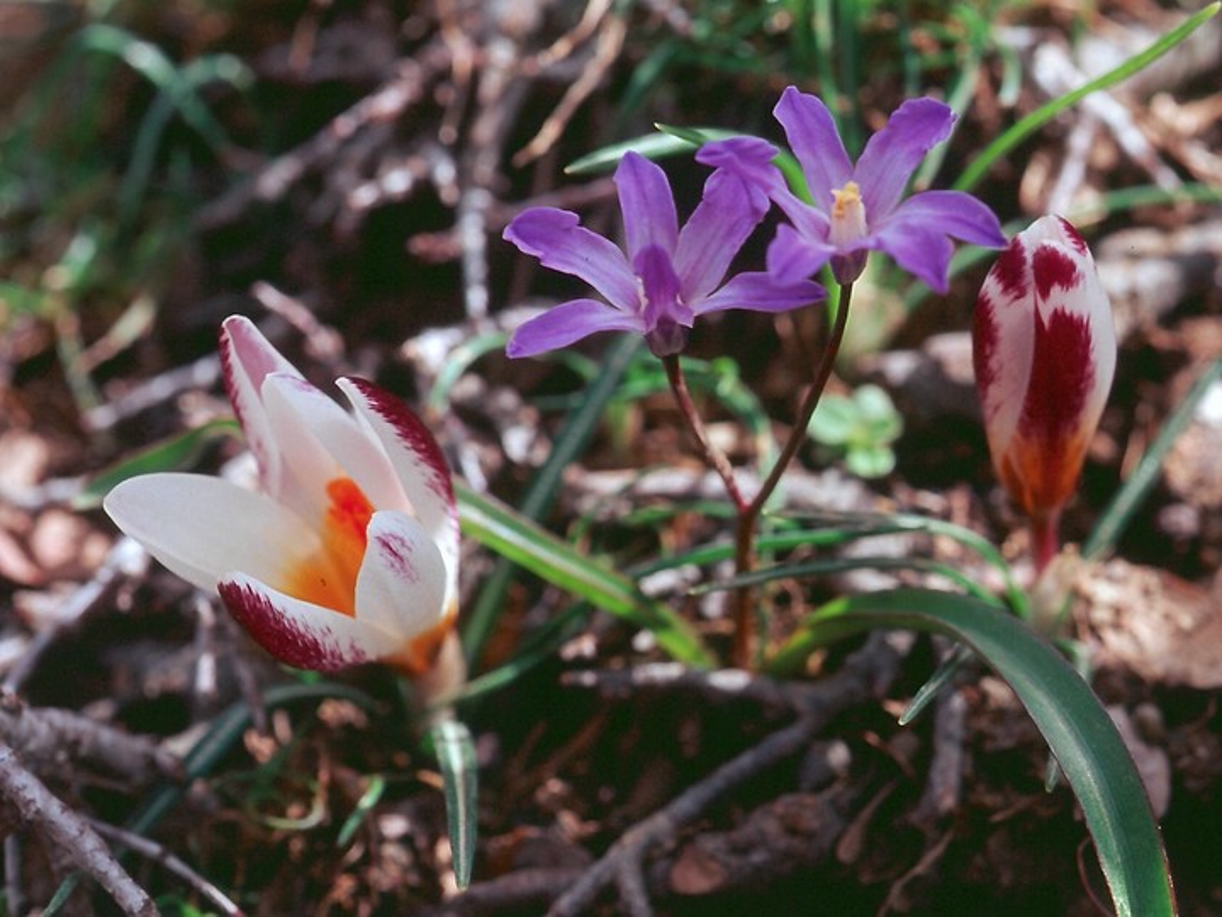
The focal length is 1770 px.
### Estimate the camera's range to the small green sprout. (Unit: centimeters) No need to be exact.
The distance between the lens and the small green sprout is 23 cm.

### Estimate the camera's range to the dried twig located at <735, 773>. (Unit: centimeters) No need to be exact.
The distance between the lens and the dried twig located at <735, 773> is 19 cm.

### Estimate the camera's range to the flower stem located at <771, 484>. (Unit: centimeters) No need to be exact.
The distance between the lens and the flower stem located at <771, 484> is 17 cm.

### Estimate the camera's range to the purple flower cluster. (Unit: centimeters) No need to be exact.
The distance between the lens and the purple flower cluster is 16 cm.

